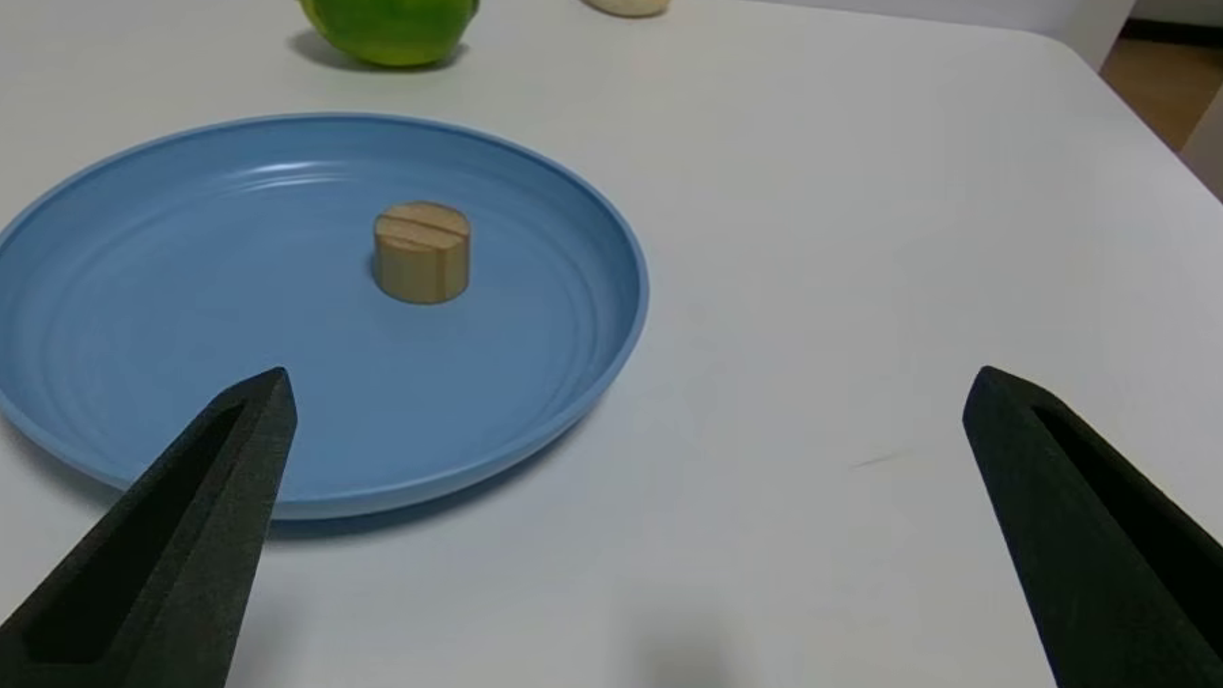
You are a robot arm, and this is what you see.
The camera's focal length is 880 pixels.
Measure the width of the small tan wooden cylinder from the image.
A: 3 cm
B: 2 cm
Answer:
A: 3 cm
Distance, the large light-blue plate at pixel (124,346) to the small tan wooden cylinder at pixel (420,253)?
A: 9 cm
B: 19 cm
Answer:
A: 9 cm
